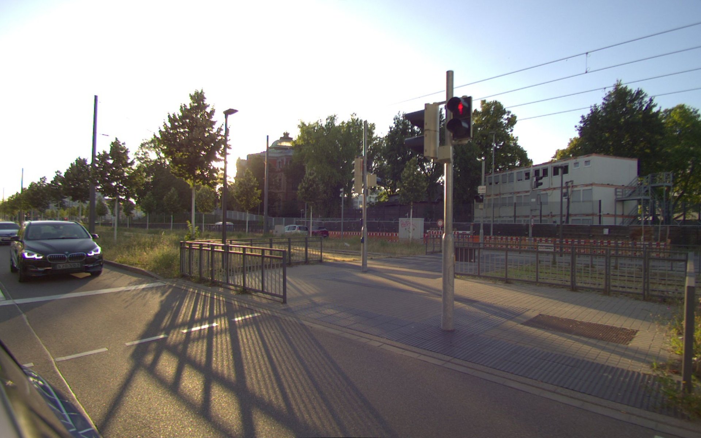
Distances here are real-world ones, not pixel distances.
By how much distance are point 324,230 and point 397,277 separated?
3222 centimetres

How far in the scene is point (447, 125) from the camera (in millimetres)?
4965

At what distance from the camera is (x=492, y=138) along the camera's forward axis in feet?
184

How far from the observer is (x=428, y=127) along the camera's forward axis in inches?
198

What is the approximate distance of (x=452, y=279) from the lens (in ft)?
31.1

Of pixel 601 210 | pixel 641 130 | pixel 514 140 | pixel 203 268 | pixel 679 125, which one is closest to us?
pixel 203 268

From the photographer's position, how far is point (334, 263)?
13.2 meters

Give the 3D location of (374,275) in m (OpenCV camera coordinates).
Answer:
(0.84, 1.58, 10.29)

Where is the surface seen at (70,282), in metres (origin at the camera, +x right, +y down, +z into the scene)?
(-6.98, 1.60, 9.27)

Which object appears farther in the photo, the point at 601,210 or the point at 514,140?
the point at 514,140

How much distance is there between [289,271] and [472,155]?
38.2 m

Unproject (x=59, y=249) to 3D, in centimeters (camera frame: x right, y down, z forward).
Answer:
(-768, 84, 979)

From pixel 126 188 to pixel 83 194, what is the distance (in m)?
9.28

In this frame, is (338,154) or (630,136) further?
(338,154)

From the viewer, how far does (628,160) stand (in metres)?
36.0

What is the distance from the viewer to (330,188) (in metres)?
67.0

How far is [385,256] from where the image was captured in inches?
725

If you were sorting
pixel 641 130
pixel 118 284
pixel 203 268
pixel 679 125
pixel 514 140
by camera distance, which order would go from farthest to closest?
pixel 514 140
pixel 679 125
pixel 641 130
pixel 203 268
pixel 118 284

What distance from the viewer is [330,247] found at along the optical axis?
24.0 meters

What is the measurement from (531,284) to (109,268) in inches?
504

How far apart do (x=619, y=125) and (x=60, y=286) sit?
5169 cm

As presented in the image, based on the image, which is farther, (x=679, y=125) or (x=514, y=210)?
(x=679, y=125)

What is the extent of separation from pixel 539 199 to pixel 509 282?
36.4 meters
